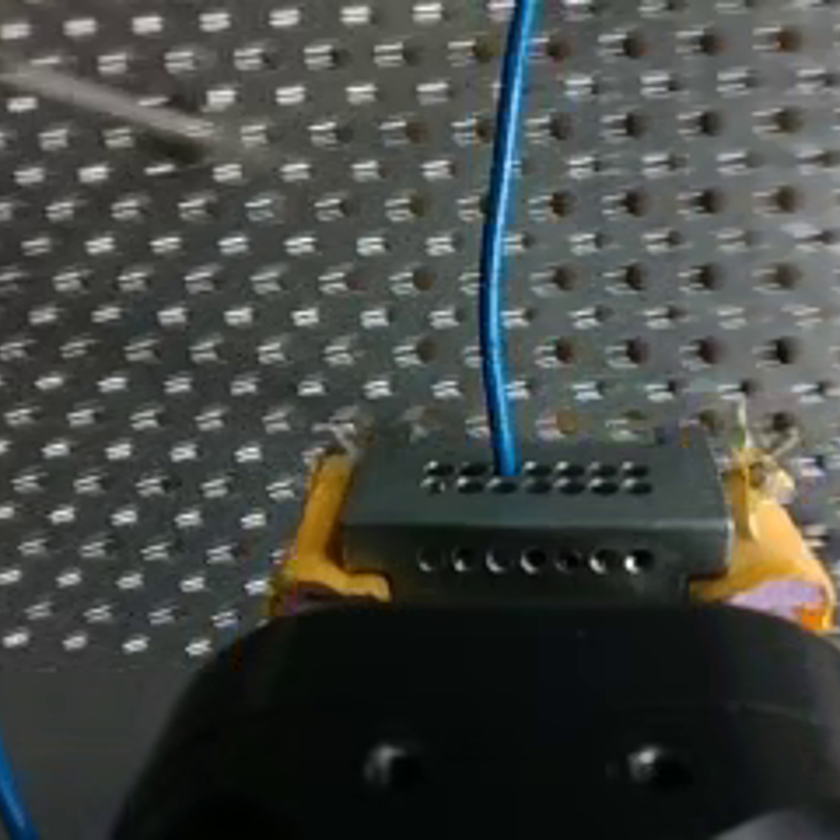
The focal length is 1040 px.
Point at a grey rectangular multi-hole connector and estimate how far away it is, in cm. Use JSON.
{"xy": [603, 526], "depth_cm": 11.1}
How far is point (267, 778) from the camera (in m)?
0.071
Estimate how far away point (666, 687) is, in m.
0.078
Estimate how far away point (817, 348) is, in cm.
27.9
